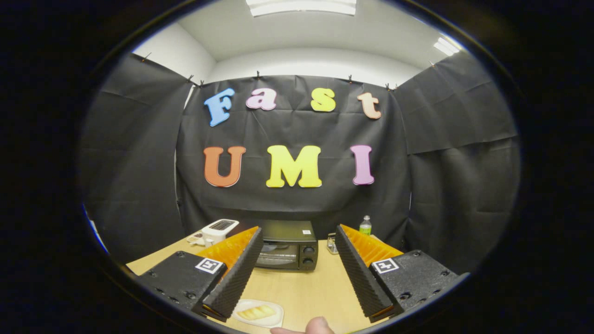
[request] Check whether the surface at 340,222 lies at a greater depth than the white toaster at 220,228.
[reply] yes
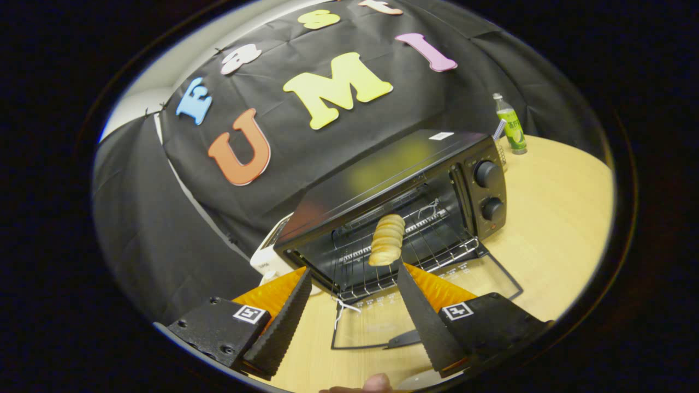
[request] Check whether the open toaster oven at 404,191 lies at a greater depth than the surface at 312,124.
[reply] no
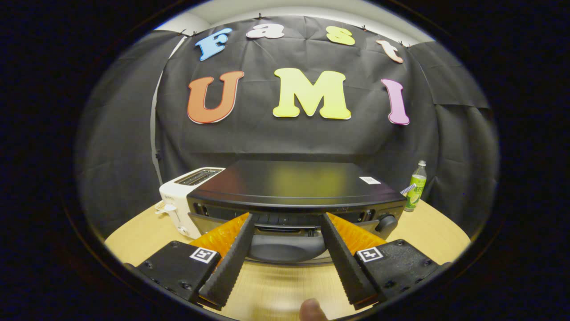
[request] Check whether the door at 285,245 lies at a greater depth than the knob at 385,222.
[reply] no
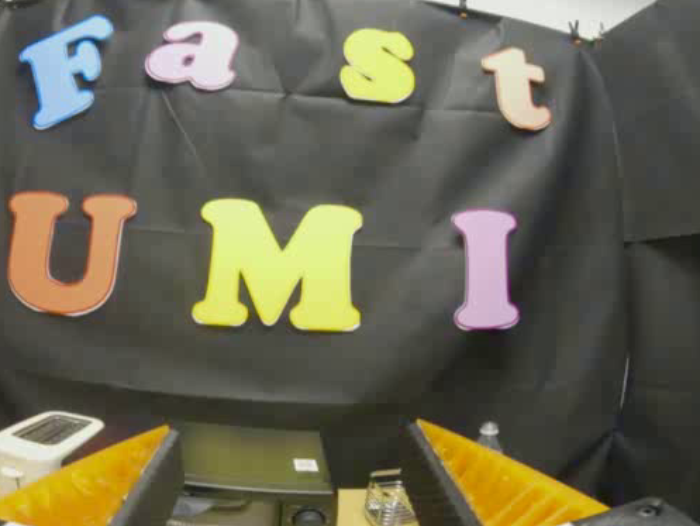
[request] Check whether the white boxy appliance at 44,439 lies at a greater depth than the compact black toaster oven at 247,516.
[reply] yes
